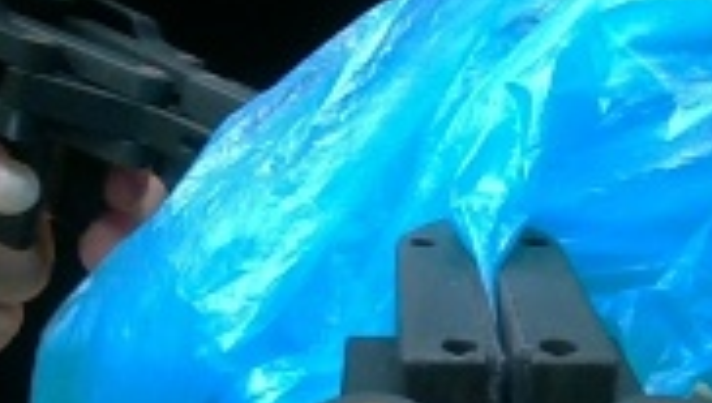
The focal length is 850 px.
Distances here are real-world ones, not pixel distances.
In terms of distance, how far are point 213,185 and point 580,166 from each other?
0.184ft

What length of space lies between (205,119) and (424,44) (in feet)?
0.19

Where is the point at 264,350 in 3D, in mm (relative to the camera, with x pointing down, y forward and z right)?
(20, 113, -12)

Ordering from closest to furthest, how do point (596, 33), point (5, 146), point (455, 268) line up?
point (455, 268) → point (596, 33) → point (5, 146)

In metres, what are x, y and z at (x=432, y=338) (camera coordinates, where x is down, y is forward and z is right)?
(0.013, 0.082, 0.007)

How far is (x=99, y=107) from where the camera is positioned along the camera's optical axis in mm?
174

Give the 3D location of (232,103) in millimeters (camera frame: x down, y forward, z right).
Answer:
(-20, 177, -25)

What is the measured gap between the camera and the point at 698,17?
0.12 m

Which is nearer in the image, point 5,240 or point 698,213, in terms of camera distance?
point 698,213

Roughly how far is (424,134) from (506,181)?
0.81 inches

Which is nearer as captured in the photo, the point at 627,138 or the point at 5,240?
the point at 627,138

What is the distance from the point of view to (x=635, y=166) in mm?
111

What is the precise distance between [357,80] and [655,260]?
0.05m

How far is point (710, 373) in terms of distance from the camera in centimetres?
12.3

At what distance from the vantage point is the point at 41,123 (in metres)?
0.18

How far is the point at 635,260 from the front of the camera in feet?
0.38

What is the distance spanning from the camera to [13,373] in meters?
1.23

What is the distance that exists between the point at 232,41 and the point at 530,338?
119.0cm

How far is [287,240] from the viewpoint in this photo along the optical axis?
118 millimetres

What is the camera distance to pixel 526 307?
88 millimetres

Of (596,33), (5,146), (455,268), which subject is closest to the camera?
(455,268)

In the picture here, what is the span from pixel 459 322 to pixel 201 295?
0.05m
